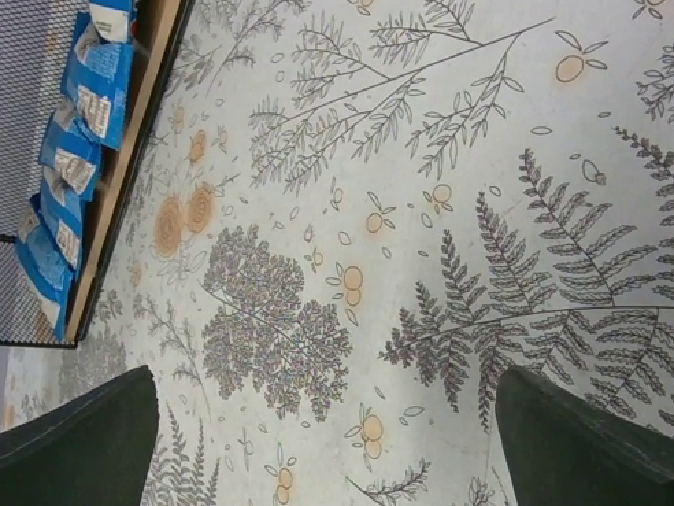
**Work out how far the gripper fingertips are from the blue bag at x=95, y=81. [centimeters]**
31.8 cm.

